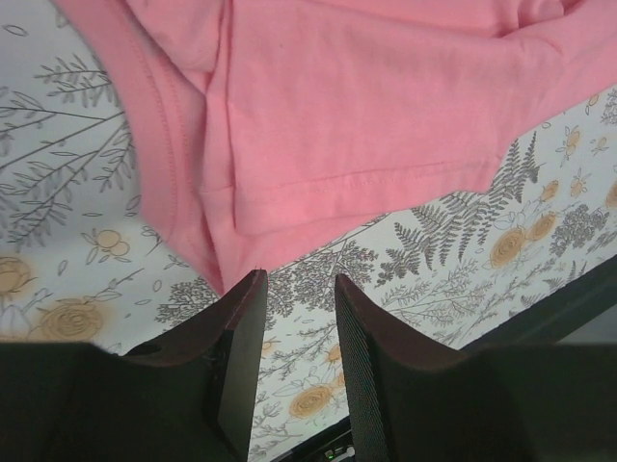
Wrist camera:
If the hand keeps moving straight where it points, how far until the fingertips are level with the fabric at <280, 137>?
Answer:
6.2 cm.
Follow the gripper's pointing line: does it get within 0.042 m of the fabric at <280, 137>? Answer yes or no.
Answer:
yes
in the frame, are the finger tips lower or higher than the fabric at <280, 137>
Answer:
Lower.
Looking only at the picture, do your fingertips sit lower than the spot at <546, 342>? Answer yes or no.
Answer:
No.
